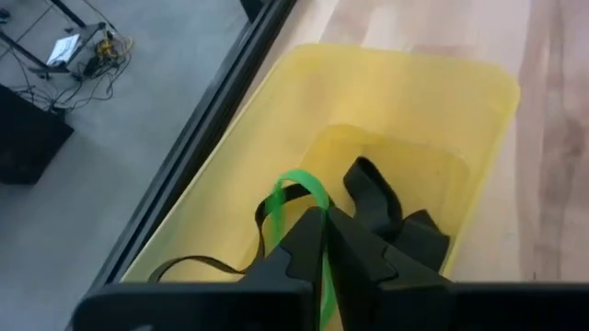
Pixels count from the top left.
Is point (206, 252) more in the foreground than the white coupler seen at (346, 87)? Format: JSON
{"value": null}
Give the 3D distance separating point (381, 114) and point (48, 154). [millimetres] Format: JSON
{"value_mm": 2477}
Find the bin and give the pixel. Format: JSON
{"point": [460, 119]}
